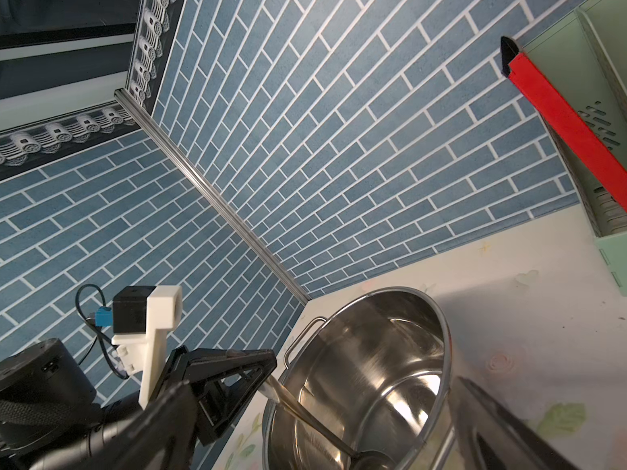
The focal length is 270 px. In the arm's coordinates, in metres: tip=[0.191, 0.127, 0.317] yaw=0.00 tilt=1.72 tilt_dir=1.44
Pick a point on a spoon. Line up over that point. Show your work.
Spoon: pixel (313, 422)
Going straight down, the gripper lands: below the picture
Offset right in the picture ≈ -0.140 m
Offset up in the picture ≈ 0.186 m
Picture right, in the arm's axes = (cos(yaw), sin(yaw)) = (cos(0.00), sin(0.00)) = (1.000, 0.000)
Picture up, in the arm's axes = (-sin(yaw), cos(yaw)) = (0.000, 1.000)
Move = offset right × picture right + offset up × picture up = -0.140 × (1.000, 0.000) + 0.186 × (0.000, 1.000) = (-0.140, 0.186) m
New position = tip + move = (0.191, 0.127) + (-0.140, 0.186) = (0.051, 0.313) m
Length of the move = √((-0.140)² + 0.186²) = 0.233 m
Lined up to begin with (within 0.02 m)? 0.233 ≥ 0.02, so no
